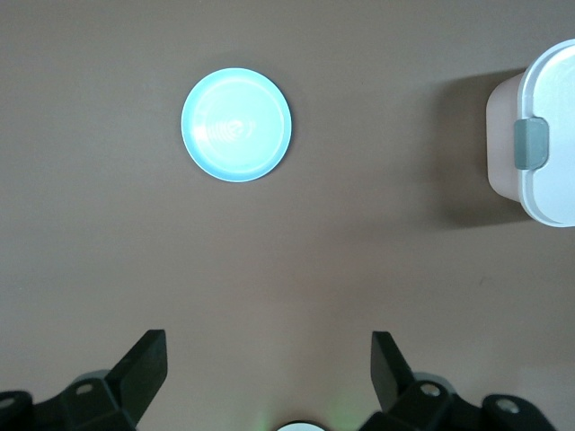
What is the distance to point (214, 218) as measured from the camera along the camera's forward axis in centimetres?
63.3

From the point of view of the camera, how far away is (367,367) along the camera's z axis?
2.263ft

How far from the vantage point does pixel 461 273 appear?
644 mm

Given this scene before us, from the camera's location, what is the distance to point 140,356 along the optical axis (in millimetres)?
126

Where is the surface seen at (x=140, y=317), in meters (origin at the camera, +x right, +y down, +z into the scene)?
(-0.293, 0.192, 0.678)

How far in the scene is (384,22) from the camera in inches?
21.98

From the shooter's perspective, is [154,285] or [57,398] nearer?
[57,398]

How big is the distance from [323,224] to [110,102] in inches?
16.78

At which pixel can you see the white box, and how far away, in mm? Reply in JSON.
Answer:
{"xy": [547, 118], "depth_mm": 436}

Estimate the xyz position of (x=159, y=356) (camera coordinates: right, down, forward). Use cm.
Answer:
(-5.5, 5.7, 14.4)

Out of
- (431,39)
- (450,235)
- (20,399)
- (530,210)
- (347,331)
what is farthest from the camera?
(347,331)

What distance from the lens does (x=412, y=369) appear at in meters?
0.689

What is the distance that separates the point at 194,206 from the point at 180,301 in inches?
7.42

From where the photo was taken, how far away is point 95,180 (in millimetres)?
623

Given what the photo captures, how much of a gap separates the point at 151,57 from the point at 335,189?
1.255 feet

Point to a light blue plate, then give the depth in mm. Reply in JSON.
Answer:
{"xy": [236, 125], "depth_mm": 593}

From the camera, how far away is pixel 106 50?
57.6 cm

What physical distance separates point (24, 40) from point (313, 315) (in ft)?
2.266
